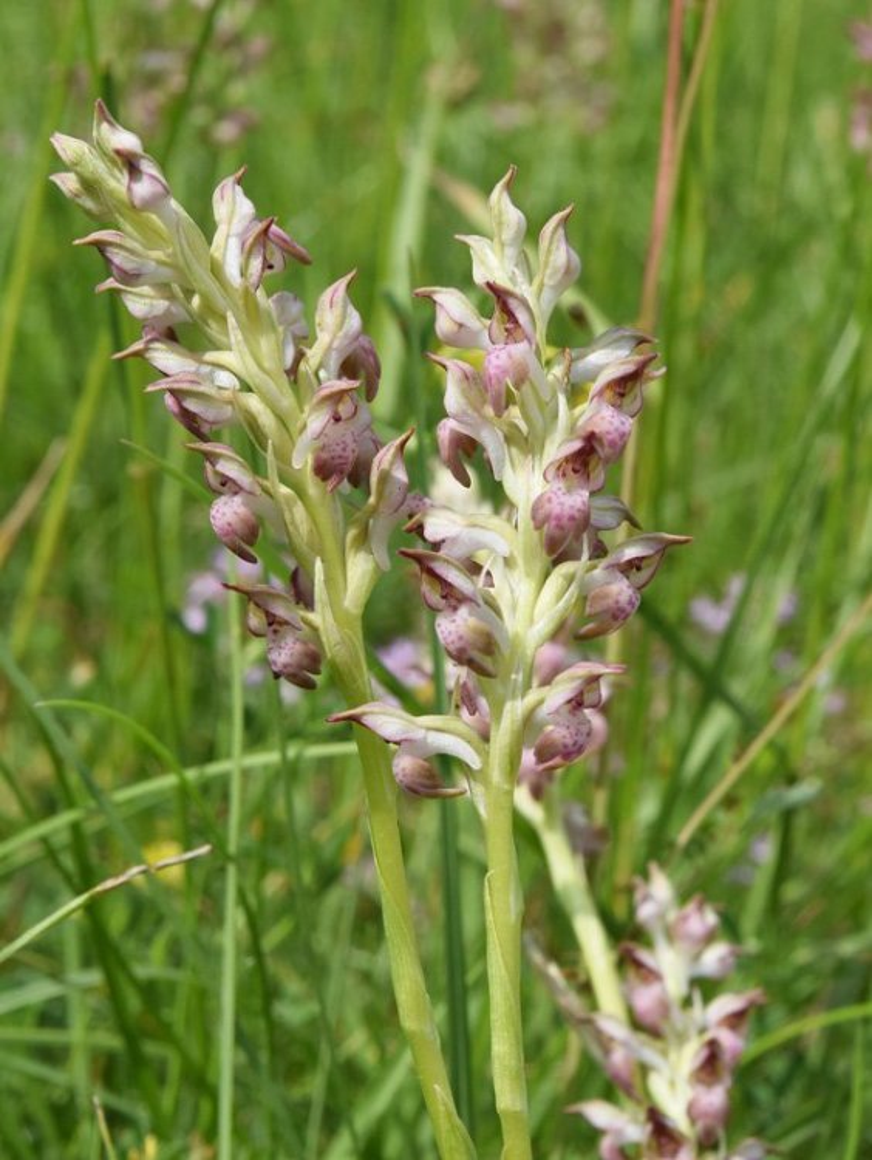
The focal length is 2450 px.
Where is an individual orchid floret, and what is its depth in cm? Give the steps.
Location: (418, 744)
Endpoints: (334, 713), (476, 769)
Apparent size = sqrt((476 - 334)^2 + (769 - 713)^2) = 153 px
Real size ≈ 1.6 cm
Distance = focal length * real size / apparent size = 2450 * 1.6 / 153 = 25.6 cm
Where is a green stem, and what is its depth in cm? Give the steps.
Location: (577, 904)
Endpoints: (531, 798), (623, 1021)
Apparent size = sqrt((623 - 531)^2 + (1021 - 798)^2) = 241 px
Real size ≈ 3.5 cm
Distance = focal length * real size / apparent size = 2450 * 3.5 / 241 = 35.6 cm
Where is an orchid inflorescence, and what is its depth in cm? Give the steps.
Location: (538, 512)
Endpoints: (510, 169), (520, 777)
Apparent size = sqrt((520 - 510)^2 + (777 - 169)^2) = 608 px
Real size ≈ 6.5 cm
Distance = focal length * real size / apparent size = 2450 * 6.5 / 608 = 26.2 cm
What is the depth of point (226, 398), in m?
0.258
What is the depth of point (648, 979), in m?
0.336
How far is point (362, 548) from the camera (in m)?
0.264
